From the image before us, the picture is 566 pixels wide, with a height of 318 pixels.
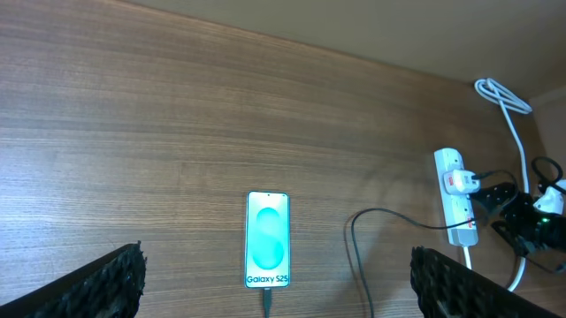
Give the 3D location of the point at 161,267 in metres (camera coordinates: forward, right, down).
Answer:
(0.395, -0.169, 0.149)

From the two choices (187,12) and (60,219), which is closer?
(60,219)

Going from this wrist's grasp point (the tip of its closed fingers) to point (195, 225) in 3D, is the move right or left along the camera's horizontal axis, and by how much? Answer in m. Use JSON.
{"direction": "left", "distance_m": 0.130}

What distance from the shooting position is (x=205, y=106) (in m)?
0.491

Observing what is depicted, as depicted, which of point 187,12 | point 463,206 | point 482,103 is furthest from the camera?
point 482,103

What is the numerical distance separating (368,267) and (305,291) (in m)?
0.126

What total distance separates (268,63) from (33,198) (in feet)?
1.407

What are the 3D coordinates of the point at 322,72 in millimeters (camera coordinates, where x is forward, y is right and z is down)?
(604, 82, -183)

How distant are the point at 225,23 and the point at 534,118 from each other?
90.8cm

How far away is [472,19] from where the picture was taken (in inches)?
22.05

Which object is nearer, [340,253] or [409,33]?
[340,253]

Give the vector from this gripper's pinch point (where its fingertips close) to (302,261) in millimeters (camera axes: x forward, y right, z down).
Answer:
(370, 32, 131)

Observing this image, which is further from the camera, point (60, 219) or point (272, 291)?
point (272, 291)

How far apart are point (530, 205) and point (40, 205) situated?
30.61 inches

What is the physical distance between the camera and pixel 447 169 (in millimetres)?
611

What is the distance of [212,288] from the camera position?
40.9cm

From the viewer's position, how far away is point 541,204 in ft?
1.674

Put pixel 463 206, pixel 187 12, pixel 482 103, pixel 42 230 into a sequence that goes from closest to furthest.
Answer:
pixel 42 230
pixel 187 12
pixel 463 206
pixel 482 103

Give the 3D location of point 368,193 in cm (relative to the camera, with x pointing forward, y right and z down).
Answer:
(55.0, 16.3, 6.4)

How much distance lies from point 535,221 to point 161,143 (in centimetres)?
64.5

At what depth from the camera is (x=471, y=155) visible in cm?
68.9

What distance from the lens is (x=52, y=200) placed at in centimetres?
37.6

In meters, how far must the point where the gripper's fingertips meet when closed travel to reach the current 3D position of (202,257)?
0.359

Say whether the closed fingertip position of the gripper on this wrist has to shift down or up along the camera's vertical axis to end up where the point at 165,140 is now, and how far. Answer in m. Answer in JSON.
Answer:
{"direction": "up", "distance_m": 0.063}

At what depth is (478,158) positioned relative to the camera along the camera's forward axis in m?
0.694

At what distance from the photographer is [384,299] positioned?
0.494 metres

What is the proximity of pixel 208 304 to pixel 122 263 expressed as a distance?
14.44 inches
